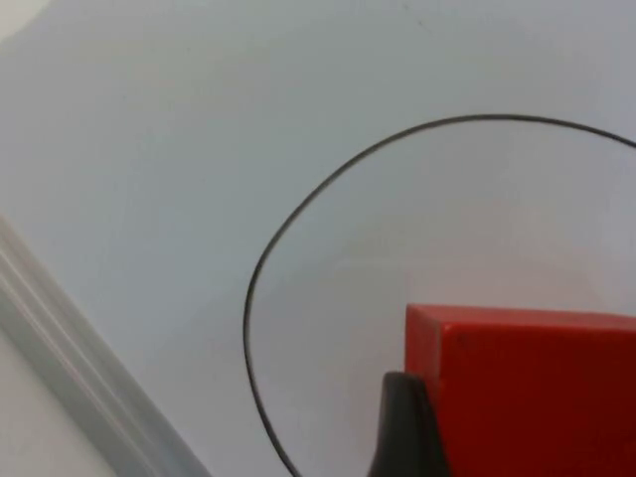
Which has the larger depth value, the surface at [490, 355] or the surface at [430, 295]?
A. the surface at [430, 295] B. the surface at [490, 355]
A. the surface at [430, 295]
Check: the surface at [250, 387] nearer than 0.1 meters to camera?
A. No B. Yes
A. No
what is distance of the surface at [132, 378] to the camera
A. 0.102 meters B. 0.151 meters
B. 0.151 meters
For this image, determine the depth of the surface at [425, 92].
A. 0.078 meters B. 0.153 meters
B. 0.153 meters
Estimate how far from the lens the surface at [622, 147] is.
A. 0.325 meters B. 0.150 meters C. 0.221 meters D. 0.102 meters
B. 0.150 meters
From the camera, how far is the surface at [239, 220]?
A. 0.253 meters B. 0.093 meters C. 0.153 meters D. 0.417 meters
C. 0.153 meters
